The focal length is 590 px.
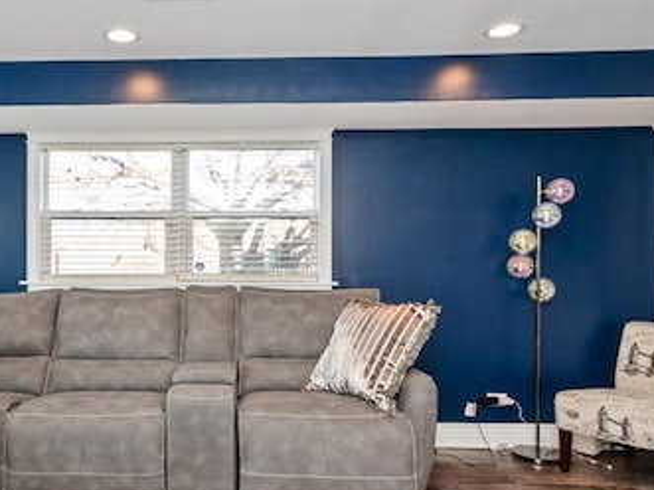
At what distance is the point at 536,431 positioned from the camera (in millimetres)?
3905

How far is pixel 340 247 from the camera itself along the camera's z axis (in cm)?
415

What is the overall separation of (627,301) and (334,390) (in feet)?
7.70

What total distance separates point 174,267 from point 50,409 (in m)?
1.52

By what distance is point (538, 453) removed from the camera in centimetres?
380

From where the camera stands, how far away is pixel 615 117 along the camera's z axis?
418 cm

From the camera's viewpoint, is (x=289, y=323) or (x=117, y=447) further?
(x=289, y=323)

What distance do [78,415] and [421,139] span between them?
2.89 meters

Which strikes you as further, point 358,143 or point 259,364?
point 358,143

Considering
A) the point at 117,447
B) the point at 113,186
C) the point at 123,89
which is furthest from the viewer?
the point at 113,186

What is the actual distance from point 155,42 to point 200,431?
2068 mm

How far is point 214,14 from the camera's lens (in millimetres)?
2847

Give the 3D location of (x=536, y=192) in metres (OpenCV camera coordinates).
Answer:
(1.34, -0.34, 4.34)

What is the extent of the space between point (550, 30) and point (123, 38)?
2.21 metres

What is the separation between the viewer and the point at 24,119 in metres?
3.47

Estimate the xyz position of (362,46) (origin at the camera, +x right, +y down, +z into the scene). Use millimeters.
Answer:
(161, -1082, 3403)

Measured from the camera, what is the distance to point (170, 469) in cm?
270

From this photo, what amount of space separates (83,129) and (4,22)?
109 cm

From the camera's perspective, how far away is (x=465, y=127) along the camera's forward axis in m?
4.24

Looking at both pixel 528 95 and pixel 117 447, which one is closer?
pixel 117 447

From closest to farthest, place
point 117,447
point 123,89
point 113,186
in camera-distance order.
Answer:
point 117,447 → point 123,89 → point 113,186

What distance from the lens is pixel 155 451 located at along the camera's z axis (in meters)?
2.67

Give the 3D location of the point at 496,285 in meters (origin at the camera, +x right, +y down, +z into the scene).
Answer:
(1.10, 0.29, 4.31)
